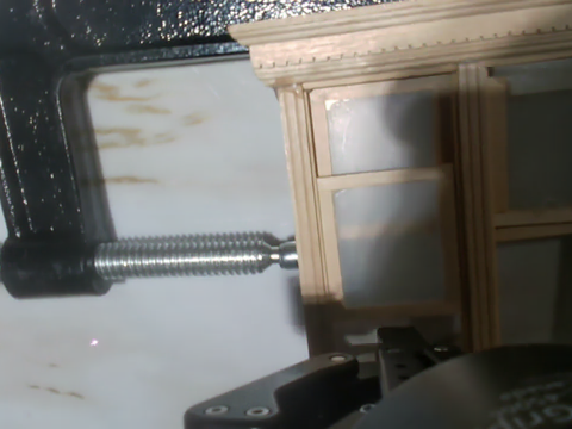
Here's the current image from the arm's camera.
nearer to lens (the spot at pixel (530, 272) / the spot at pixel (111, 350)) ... The spot at pixel (530, 272)
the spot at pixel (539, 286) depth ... 22.6cm
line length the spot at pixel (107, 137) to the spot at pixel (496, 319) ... 17.4cm
